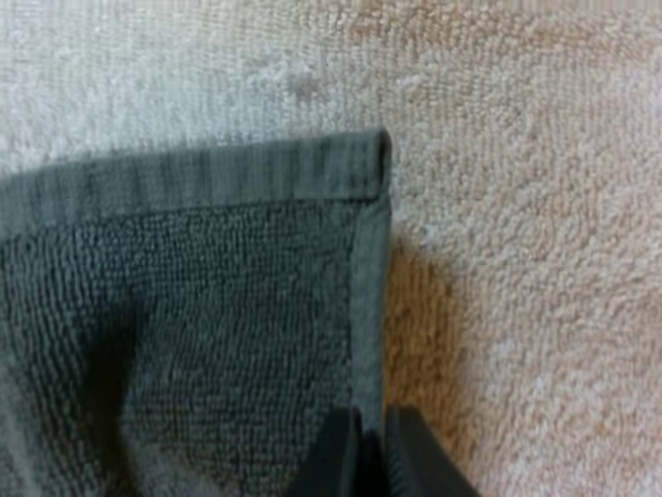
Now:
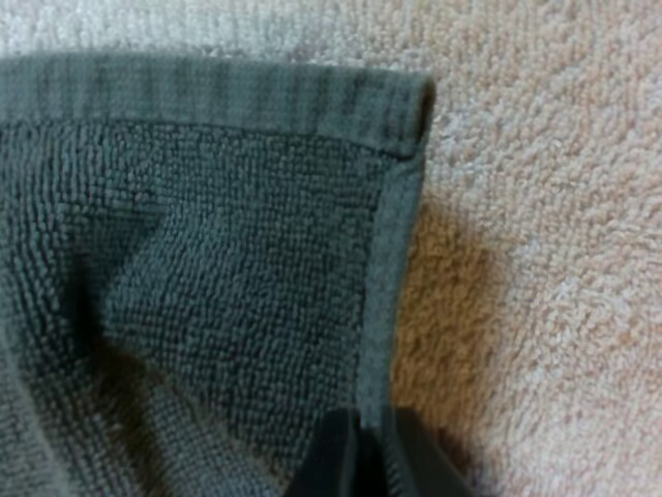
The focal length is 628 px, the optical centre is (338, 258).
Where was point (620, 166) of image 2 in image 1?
[584, 270]
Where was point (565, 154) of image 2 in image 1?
[532, 260]
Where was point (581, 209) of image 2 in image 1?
[551, 310]
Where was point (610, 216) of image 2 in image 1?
[578, 315]
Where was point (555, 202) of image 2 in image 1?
[527, 304]
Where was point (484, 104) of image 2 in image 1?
[457, 216]
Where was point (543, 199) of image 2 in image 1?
[515, 300]
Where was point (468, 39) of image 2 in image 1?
[439, 160]
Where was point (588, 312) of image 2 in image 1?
[562, 406]
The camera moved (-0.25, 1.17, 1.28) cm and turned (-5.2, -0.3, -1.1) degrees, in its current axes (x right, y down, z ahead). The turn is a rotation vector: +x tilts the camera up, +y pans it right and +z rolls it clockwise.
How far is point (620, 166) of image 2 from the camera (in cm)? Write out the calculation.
Match in image 1: (584, 270)
Lens distortion: small
Without the rotation = (584, 270) rotated by (5.2, 0.3, 1.1) degrees = (589, 218)
Parallax in y = 218 − 166 = 52 px
Pixels from centre = 218 − 258 = -40 px
Depth = (focal length × move down − pixels from centre × move ahead) ÷ parallax = (628 × 1.17 − (-40) × 1.28) ÷ 52 = (734.76 − (-51.2)) ÷ 52 = 785.96 ÷ 52 = 15.1 cm
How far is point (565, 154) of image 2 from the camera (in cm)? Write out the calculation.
Match in image 1: (532, 260)
Lens distortion: small
Without the rotation = (532, 260) rotated by (5.2, 0.3, 1.1) degrees = (537, 207)
Parallax in y = 207 − 154 = 53 px
Pixels from centre = 207 − 258 = -51 px
Depth = (focal length × move down − pixels from centre × move ahead) ÷ parallax = (628 × 1.17 − (-51) × 1.28) ÷ 53 = (734.76 − (-65.28)) ÷ 53 = 800.04 ÷ 53 = 15.1 cm
